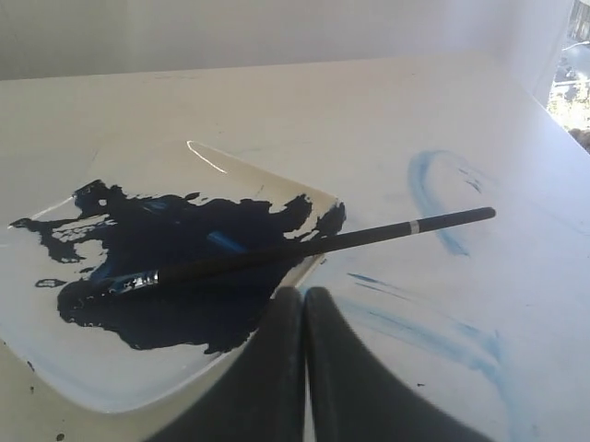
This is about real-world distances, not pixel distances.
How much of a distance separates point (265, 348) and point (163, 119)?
0.536 m

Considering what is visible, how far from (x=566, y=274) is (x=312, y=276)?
0.182 m

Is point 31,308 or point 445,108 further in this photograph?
point 445,108

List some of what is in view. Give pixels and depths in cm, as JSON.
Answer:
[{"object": "dark paint blotch", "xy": [184, 308], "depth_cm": 32.2}, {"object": "brush", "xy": [304, 247], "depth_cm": 35.0}, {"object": "plate", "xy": [55, 360], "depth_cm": 29.2}]

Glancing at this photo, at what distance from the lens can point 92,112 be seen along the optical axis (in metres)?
0.611

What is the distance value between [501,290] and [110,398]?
26.3 centimetres

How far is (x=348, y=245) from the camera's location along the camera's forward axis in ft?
1.083

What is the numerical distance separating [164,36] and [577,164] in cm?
62.5

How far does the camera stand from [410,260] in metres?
0.349

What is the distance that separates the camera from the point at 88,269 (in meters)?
0.362

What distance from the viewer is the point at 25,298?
33.9 cm

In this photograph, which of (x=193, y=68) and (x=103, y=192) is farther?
(x=193, y=68)

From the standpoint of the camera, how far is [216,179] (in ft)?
1.482

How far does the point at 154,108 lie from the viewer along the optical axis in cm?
61.1

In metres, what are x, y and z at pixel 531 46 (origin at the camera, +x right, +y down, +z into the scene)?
(0.378, -0.247, 0.730)

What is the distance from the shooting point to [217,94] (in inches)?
24.89

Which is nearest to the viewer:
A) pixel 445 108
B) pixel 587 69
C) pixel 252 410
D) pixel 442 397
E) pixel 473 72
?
pixel 252 410

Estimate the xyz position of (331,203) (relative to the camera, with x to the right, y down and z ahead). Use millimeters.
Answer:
(30, 2, 369)
